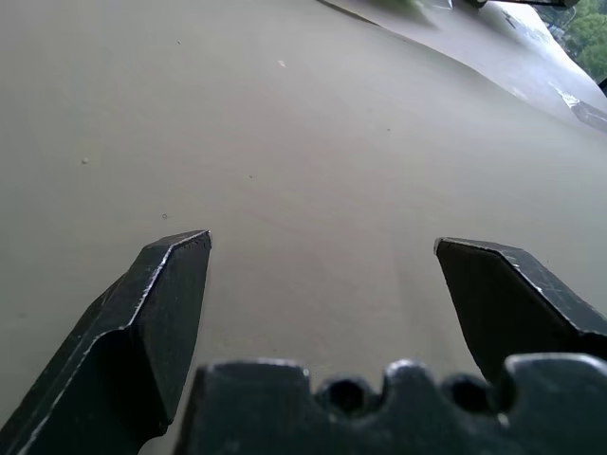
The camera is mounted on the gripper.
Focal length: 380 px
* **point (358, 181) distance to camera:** 6 inches.
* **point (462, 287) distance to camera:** 4 inches.
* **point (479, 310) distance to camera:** 3 inches.
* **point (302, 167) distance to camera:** 6 inches.
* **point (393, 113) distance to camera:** 8 inches.
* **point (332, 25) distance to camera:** 10 inches.
